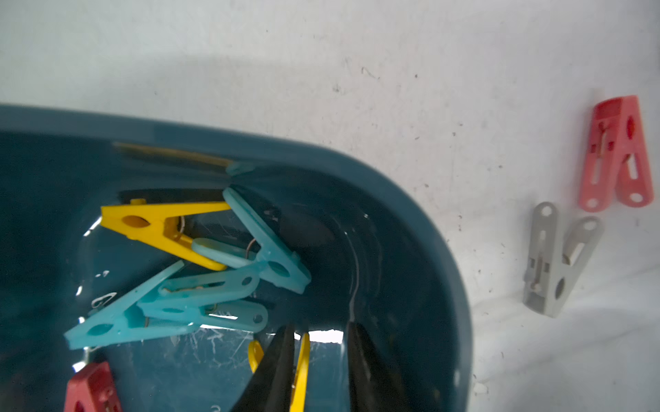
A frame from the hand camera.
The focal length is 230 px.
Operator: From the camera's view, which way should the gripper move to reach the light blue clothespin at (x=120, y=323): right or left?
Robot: left
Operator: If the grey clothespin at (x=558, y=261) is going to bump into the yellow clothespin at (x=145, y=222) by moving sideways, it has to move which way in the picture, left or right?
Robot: left
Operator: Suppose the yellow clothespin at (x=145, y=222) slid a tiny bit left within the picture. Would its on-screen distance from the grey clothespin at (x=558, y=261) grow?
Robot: yes
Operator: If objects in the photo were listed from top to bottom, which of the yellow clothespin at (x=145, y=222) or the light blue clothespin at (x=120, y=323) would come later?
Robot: the light blue clothespin
